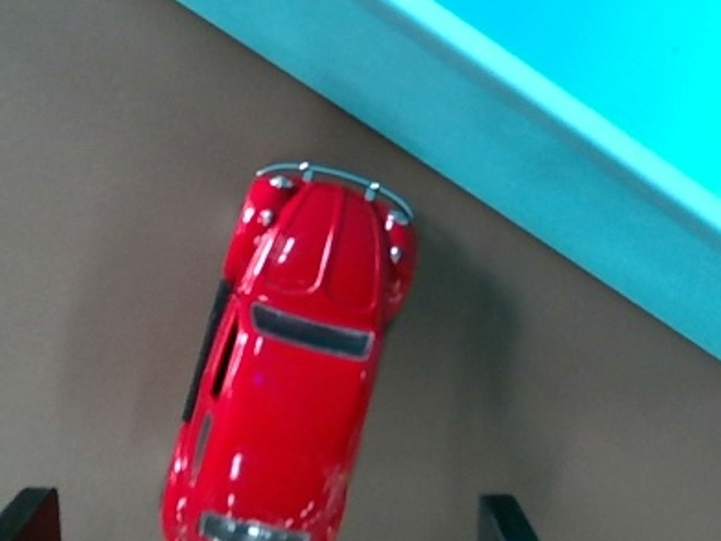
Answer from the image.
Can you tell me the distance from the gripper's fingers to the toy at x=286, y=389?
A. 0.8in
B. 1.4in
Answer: B
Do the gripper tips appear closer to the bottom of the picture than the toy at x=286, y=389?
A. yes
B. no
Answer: A
